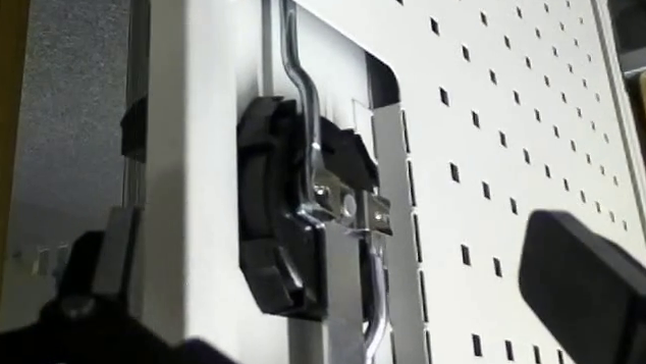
### What's the distance to the point at column 219, row 28 from the camera position?
about 21.6 cm

### Let me know the depth of the point at column 44, row 24.
about 151.3 cm

### How far away from the viewer does the black latch housing at column 274, row 218 sit?
about 21.5 cm

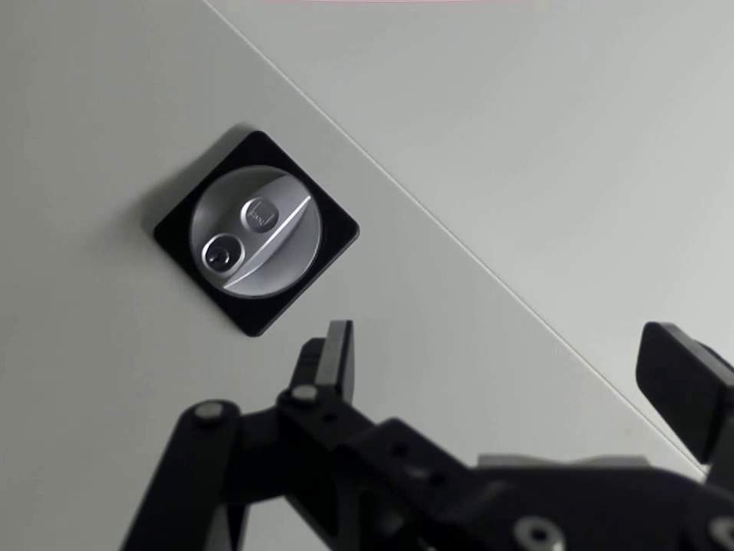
### What's the distance to the round silver turn-latch at column 284, row 255 from the camera position?
about 30.1 cm

### Let me know the depth of the point at column 341, row 148.
about 32.1 cm

### How far away from the viewer does the point at column 245, row 249 sit?
about 29.4 cm

